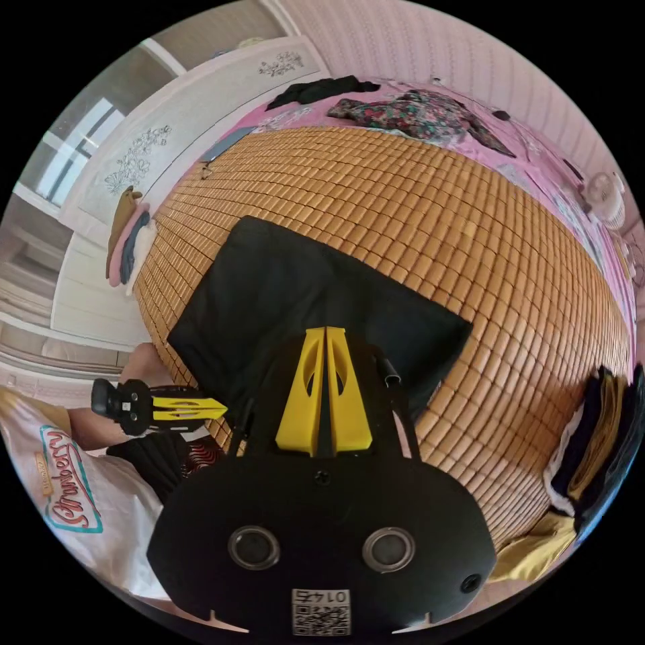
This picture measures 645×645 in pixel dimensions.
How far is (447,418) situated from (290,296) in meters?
0.27

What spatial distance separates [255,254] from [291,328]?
15.0 centimetres

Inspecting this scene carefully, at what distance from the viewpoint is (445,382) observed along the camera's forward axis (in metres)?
0.20

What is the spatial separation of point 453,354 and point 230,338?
0.32 meters

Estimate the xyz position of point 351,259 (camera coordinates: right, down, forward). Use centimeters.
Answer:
(4.0, -9.9, 25.4)

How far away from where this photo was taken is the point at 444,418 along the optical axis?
0.621ft

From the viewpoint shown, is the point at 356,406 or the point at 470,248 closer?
the point at 356,406

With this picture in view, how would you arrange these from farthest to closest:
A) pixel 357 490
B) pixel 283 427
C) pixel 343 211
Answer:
pixel 343 211 > pixel 283 427 > pixel 357 490

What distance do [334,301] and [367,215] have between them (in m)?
0.16

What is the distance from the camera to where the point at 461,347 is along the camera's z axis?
7.66 inches

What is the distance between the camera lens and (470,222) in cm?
22.1

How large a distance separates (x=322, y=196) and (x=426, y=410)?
38.1 cm

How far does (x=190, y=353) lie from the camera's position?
0.30 m

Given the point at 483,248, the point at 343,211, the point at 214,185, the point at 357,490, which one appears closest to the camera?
the point at 357,490

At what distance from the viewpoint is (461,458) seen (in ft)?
0.56

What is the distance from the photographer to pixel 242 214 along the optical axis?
0.35 meters

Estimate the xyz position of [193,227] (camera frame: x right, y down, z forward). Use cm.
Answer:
(-35.3, -27.9, 40.1)

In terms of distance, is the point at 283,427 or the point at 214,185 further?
the point at 214,185

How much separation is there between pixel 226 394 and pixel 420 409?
0.908 ft

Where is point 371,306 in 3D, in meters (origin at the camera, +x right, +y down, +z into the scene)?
(0.062, -0.030, 0.235)

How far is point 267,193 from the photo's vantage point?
0.34m

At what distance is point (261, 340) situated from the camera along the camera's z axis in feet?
0.86

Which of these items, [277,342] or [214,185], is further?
[214,185]
